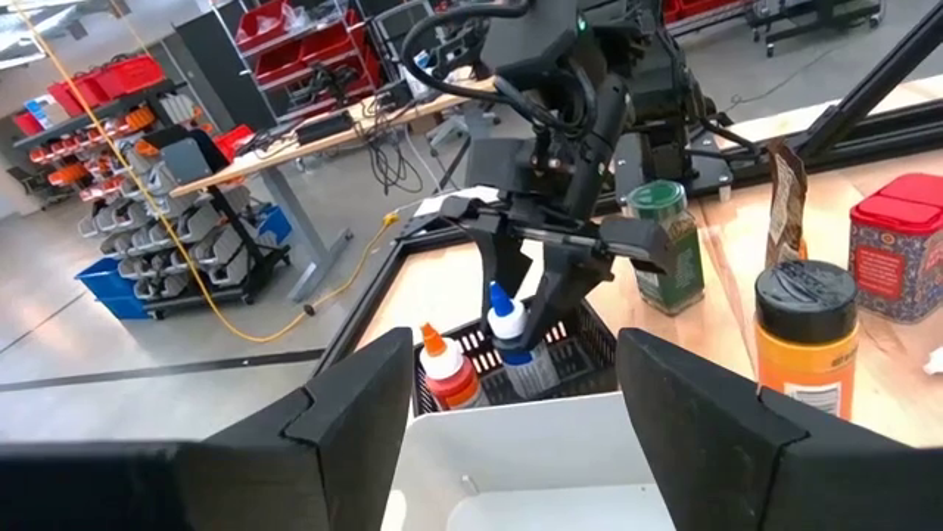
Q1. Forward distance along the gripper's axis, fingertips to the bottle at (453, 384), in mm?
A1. Approx. 181 mm

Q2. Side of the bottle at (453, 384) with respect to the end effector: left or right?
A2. Left

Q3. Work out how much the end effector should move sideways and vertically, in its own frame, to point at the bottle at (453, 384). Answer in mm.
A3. 26 mm to the left and 128 mm down

